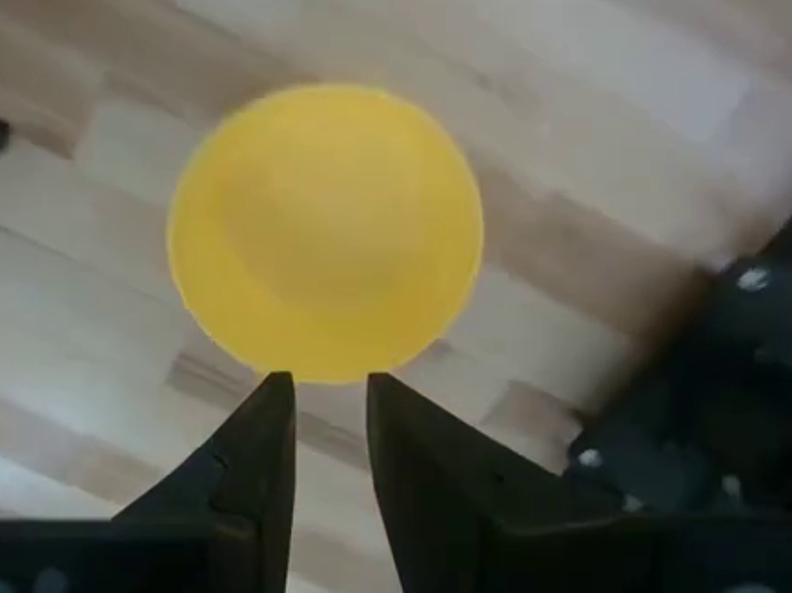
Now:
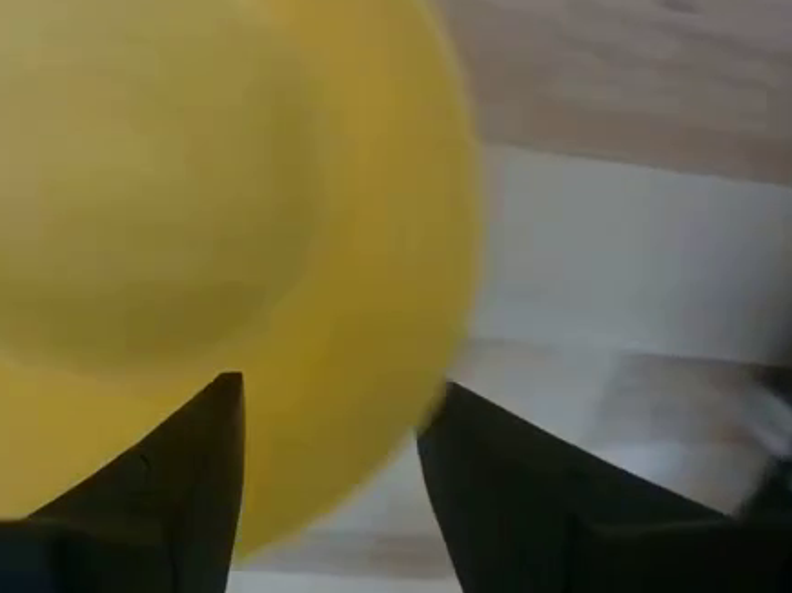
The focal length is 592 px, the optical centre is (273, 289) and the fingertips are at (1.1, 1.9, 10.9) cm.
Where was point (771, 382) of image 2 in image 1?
[574, 414]
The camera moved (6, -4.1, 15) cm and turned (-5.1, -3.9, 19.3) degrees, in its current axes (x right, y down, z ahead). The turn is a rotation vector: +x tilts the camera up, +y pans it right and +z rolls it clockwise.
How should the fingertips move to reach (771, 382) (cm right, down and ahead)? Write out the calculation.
Match in image 1: (574, 414)
Lens distortion: small
Corrected for the turn = (574, 414) rotated by (5.1, 3.9, -19.3) degrees = (640, 249)
Parallax in y = 249 - 382 = -133 px
Pixels from centre = 249 - 289 = -40 px
Depth = (focal length * move down - pixels from centre * move ahead) / parallax = (592 * (-4.1) - (-40) * 15) / (-133) = (-2427.2 - (-600)) / (-133) = -1827.2 / (-133) = 13.7 cm
Right of the camera: about 11.7 cm
Down from the camera: about 2.2 cm
From the fingertips = (right, down, depth) - fingertips = (11.7, 2.2, 13.7) - (1.1, 1.9, 10.9) = (10.6, 0.3, 2.8) cm
Between the fingers? no
